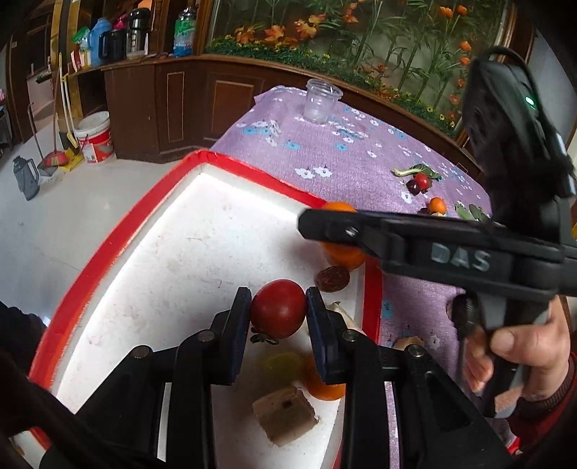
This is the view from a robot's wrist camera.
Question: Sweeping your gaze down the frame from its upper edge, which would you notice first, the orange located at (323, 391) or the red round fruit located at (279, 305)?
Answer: the red round fruit

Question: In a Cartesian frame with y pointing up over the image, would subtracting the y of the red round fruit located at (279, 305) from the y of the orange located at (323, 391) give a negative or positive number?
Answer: negative

